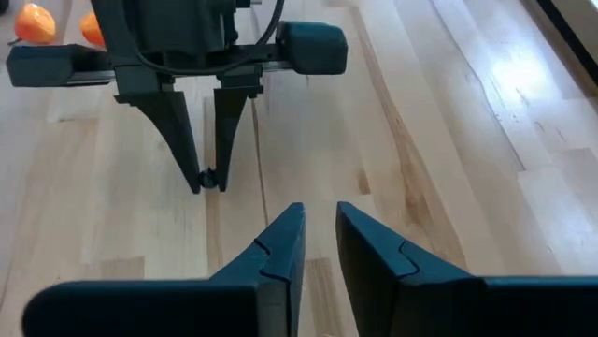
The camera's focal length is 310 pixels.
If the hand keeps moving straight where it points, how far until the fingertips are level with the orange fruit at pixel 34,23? Along the gripper's pointing direction, the orange fruit at pixel 34,23 lies ahead of the fingertips by 20.6 cm.
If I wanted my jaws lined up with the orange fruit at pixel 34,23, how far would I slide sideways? The lateral shift required before the jaws line up with the orange fruit at pixel 34,23 is 24.9 cm to the left.
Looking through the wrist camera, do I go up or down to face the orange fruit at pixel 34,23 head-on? To be aimed dead at the orange fruit at pixel 34,23, I should move in my camera view up.
